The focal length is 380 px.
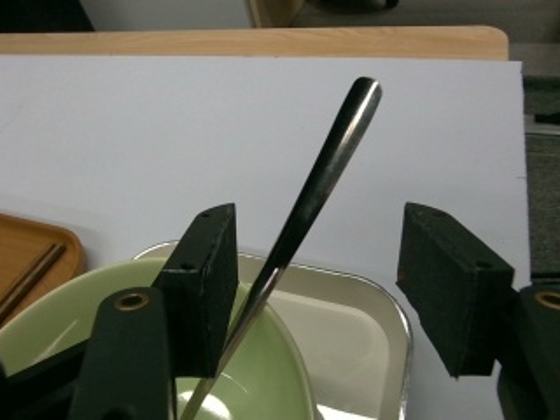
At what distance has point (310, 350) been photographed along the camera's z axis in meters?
0.173

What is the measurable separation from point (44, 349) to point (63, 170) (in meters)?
0.199

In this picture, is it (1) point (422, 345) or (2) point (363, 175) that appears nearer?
(1) point (422, 345)

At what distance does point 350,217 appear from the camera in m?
0.217

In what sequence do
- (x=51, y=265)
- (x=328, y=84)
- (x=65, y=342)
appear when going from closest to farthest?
(x=65, y=342), (x=51, y=265), (x=328, y=84)

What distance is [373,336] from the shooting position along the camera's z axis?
0.562 feet

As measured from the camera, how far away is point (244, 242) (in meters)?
0.221

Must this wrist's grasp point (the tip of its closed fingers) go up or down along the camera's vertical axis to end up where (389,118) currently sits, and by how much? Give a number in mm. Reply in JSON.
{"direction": "up", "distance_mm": 71}

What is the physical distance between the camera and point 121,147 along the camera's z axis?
0.305 m

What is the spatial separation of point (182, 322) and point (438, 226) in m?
0.059

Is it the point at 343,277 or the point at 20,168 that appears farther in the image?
the point at 20,168

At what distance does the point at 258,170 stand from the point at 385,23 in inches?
62.32

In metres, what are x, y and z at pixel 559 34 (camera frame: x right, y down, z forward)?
(0.989, -0.623, 1.313)

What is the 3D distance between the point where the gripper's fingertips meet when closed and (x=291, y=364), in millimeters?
41

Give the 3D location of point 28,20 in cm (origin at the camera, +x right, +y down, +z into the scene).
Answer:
(-85.2, -64.5, 129.6)

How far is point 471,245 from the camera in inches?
3.02

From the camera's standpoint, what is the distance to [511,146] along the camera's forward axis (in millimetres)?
227

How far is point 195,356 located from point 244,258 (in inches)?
4.70

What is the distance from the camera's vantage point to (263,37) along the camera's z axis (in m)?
0.421

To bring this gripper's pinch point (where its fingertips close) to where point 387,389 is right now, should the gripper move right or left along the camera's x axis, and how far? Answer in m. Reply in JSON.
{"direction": "right", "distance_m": 0.033}

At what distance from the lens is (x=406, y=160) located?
237 mm

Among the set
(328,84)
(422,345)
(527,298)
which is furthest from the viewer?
(328,84)

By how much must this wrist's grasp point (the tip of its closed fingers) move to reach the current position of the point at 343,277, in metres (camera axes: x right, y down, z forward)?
(0.018, 0.025, 0.062)

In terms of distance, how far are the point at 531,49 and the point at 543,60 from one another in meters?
0.075

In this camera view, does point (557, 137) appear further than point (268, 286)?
Yes

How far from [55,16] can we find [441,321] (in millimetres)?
1689

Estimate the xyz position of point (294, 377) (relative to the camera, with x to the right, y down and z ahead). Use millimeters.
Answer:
(4, 49, 111)
